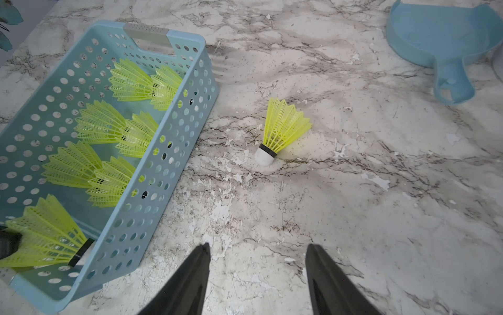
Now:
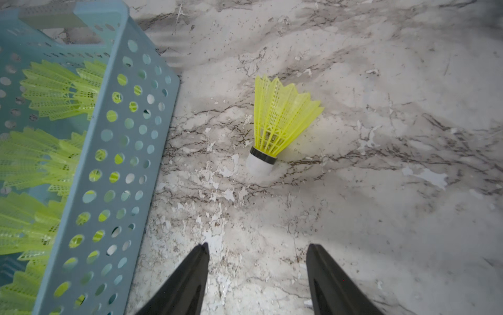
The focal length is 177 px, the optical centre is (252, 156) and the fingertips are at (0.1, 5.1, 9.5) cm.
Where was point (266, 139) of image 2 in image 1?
[271, 138]
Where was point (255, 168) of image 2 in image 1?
[261, 158]
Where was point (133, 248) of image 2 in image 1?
[161, 210]
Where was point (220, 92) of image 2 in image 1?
[241, 105]
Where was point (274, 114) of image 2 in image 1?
[279, 122]
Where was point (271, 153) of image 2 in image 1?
[274, 149]
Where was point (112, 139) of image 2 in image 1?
[170, 130]
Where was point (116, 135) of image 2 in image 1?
[172, 128]
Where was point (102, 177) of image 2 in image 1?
[158, 153]
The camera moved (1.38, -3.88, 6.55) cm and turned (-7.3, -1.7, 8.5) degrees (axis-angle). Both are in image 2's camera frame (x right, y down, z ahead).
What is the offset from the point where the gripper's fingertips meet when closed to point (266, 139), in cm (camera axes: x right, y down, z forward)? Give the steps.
In image 1: (271, 138)
Lens distortion: small
Without the rotation = (271, 138) rotated by (7.3, 1.7, -8.5) degrees = (272, 112)
Shift in y = 112 - 139 = -27 px
Pixels from centre = 112 - 156 = -44 px
Depth = (focal length · move down - pixels from centre · move ahead) / shift = (177 · (-3.88) - (-44) · 6.55) / (-27) = (-686.76 - (-288.2)) / (-27) = -398.56 / (-27) = 14.8 cm
Right of the camera = (x - centre x) · depth / focal length = (266 - 252) · 14.8 / 177 = 1.2 cm
Down from the camera = (y - centre y) · depth / focal length = (139 - 156) · 14.8 / 177 = -1.4 cm
Offset = (right, down, depth) - fingertips = (1.2, -1.4, 14.8) - (0.1, 5.1, 9.5) = (1.1, -6.5, 5.3) cm
Between the fingers? no
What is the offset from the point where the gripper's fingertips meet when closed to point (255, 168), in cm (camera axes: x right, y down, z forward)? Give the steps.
In image 1: (261, 158)
Lens distortion: small
Without the rotation = (261, 158) rotated by (7.3, 1.7, -8.5) degrees = (265, 134)
Shift in y = 134 - 168 = -34 px
Pixels from centre = 134 - 156 = -22 px
Depth = (focal length · move down - pixels from centre · move ahead) / shift = (177 · (-3.88) - (-22) · 6.55) / (-34) = (-686.76 - (-144.1)) / (-34) = -542.66 / (-34) = 16.0 cm
Right of the camera = (x - centre x) · depth / focal length = (255 - 252) · 16.0 / 177 = 0.3 cm
Down from the camera = (y - centre y) · depth / focal length = (168 - 156) · 16.0 / 177 = 1.1 cm
Offset = (right, down, depth) - fingertips = (0.3, 1.1, 16.0) - (0.1, 5.1, 9.5) = (0.2, -4.0, 6.5) cm
Between the fingers? no
